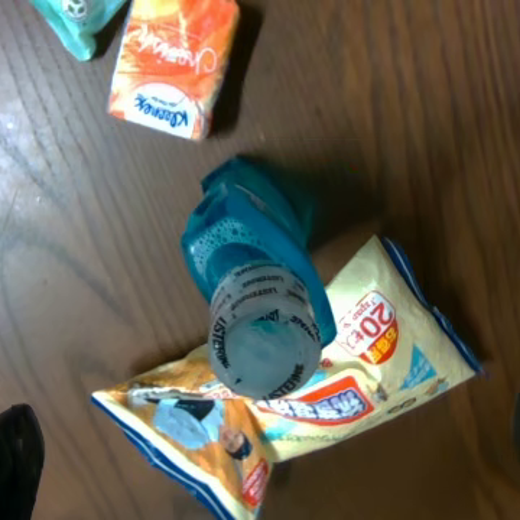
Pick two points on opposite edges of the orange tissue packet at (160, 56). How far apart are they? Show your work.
True span: about 5.3 cm
Edge pixels: (122, 46), (224, 73)
Span in pixels = sqrt((224 - 122)^2 + (73 - 46)^2) = 106 px
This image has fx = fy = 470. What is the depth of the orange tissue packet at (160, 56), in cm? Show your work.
Distance = focal length * true span / span in pixels = 470 * 5.3 / 106 = 23.5 cm
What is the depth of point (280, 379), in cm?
12.8
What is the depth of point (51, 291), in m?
0.304
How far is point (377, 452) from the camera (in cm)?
35.5
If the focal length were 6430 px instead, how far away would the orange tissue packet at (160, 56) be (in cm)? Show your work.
Distance = focal length * true span / span in pixels = 6430 * 5.3 / 106 = 321.5 cm
